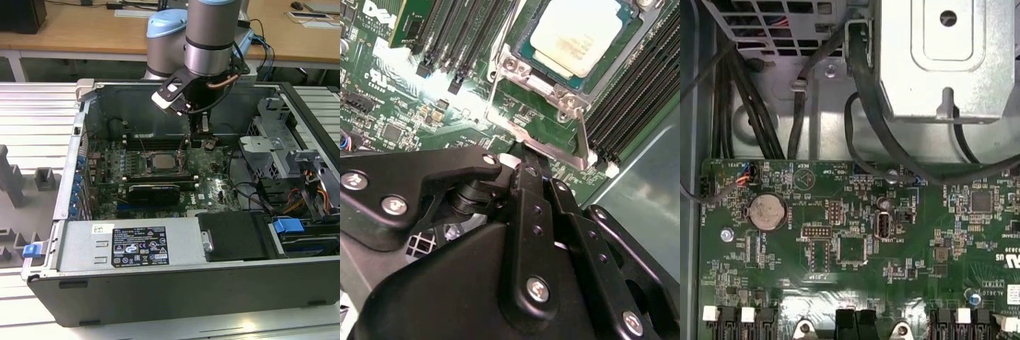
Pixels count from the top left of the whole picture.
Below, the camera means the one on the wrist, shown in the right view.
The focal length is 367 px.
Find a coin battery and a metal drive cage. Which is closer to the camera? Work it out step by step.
Coin battery: pixel (765, 210), depth ~ 20.5 cm
Metal drive cage: pixel (948, 33), depth ~ 13.0 cm
Depths: 13.0 < 20.5
Answer: metal drive cage
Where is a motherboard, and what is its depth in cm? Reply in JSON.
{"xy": [846, 226], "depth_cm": 21.0}
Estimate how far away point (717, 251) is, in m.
0.211
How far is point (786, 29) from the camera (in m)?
0.182
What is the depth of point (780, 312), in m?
0.210
